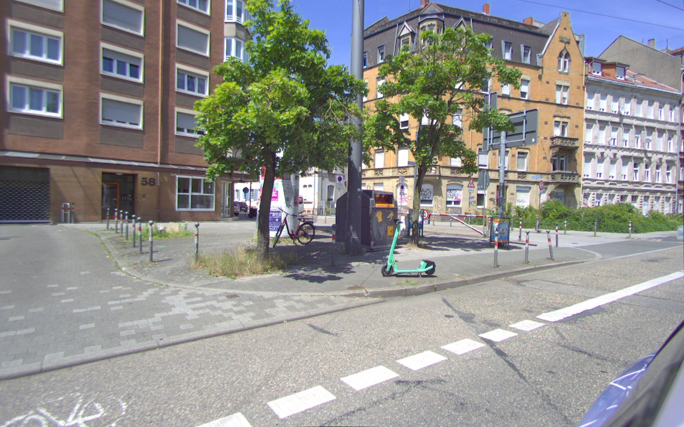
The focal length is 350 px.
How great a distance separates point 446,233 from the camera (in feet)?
62.7

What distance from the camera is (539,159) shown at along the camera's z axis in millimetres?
34920

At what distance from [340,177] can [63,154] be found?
97.7 ft

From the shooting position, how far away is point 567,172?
34758mm

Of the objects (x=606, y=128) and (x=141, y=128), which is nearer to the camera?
(x=141, y=128)

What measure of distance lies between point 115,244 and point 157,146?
12404 mm

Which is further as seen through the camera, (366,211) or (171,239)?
(171,239)

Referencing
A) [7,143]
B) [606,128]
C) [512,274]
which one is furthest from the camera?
[606,128]

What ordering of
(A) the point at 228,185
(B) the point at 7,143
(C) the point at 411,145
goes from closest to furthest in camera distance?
(C) the point at 411,145, (B) the point at 7,143, (A) the point at 228,185

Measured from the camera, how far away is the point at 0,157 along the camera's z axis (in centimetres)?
1623

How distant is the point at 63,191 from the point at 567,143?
4088 centimetres

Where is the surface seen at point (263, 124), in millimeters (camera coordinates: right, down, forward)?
(-1433, -1586, 6857)

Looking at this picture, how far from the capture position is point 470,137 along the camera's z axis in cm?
3248

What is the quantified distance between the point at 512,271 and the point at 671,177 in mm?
48203

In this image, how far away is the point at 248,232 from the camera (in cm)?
1508

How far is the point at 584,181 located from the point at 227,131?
4036 centimetres

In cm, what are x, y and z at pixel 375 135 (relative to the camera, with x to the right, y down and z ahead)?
(123, -232, 1145)

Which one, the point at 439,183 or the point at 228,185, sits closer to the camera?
the point at 228,185

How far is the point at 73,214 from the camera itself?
62.9ft

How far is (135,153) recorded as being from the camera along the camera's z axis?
21020 mm

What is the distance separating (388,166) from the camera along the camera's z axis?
3449cm

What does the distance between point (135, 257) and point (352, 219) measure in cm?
559

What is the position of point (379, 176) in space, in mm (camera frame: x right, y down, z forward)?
(4148, -3128, 35211)
